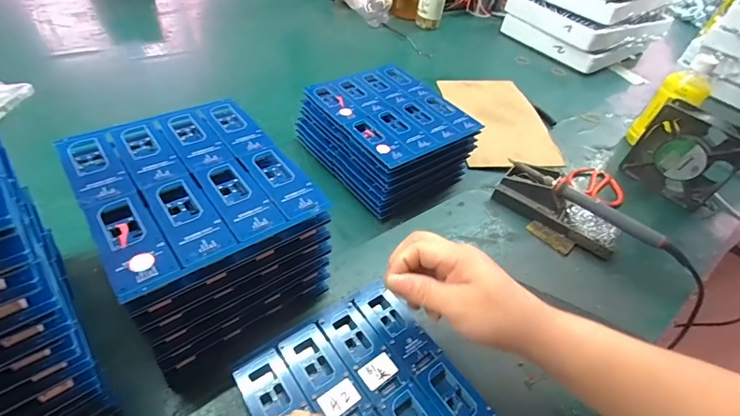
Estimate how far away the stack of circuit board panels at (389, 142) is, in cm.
54.0
